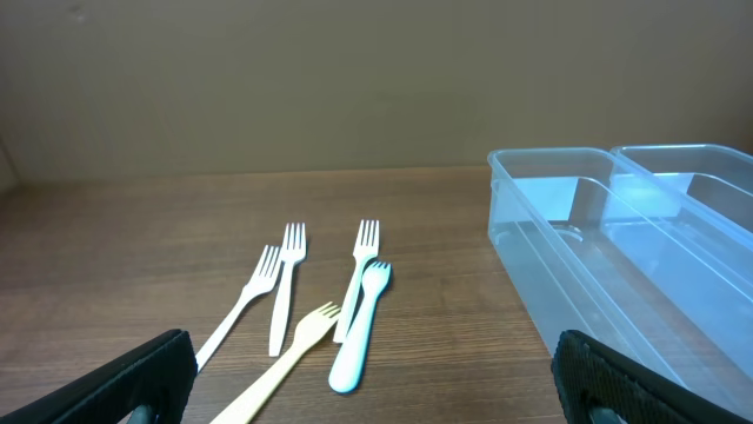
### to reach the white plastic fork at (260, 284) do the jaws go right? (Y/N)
N

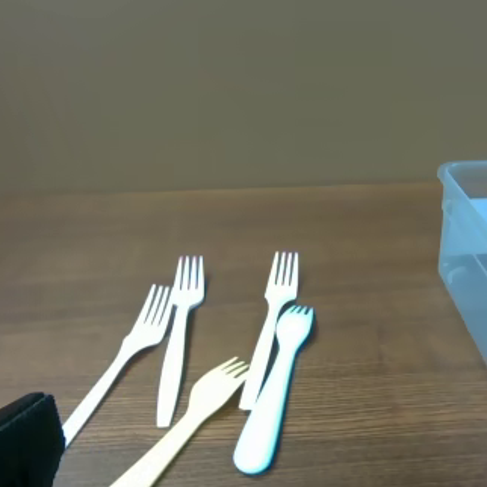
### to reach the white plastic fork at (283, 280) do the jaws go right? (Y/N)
N

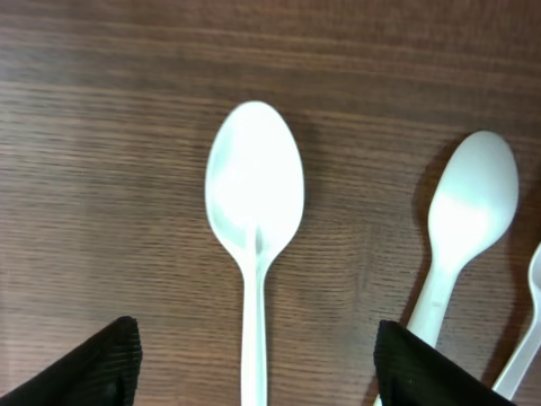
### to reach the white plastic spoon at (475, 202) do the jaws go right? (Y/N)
Y

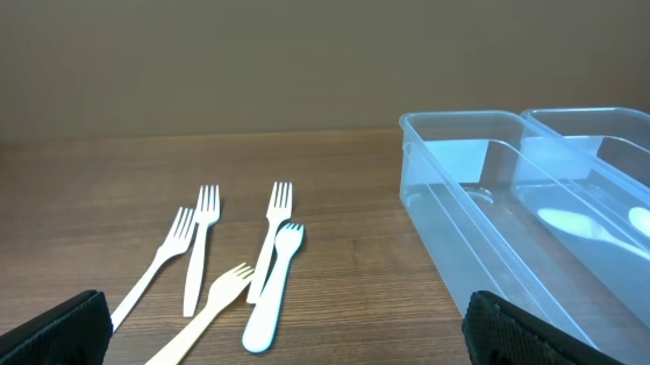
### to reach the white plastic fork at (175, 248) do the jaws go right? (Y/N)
N

